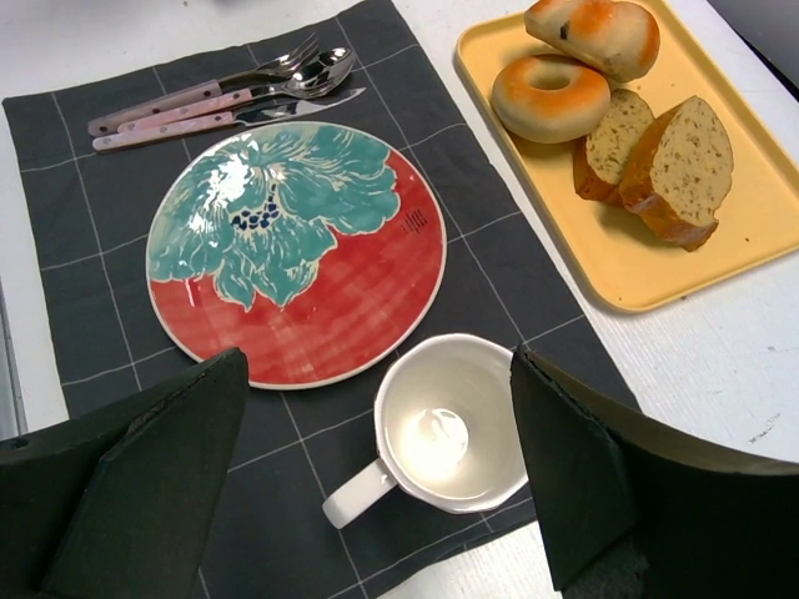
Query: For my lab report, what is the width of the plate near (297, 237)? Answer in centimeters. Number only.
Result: 21.6
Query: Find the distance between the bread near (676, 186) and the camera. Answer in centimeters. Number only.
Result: 36.0
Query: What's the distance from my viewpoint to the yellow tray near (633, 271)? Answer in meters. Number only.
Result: 0.385
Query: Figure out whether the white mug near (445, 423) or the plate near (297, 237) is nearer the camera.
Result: white mug
